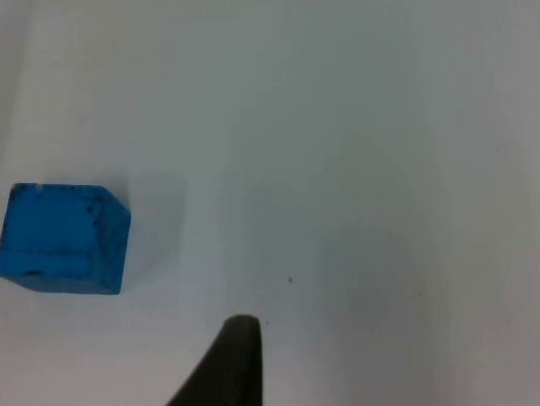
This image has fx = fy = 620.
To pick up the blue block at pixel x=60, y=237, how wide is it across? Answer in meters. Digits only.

0.068

